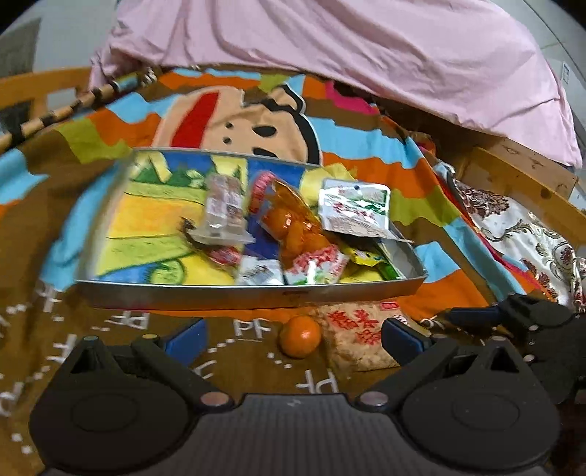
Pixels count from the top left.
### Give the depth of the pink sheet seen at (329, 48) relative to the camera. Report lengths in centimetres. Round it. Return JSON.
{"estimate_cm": 54}

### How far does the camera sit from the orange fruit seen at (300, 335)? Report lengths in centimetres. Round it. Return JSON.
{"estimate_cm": 20}

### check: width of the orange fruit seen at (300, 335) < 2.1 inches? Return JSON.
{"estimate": true}

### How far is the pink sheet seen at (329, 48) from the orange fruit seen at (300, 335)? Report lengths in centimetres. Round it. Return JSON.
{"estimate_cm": 69}

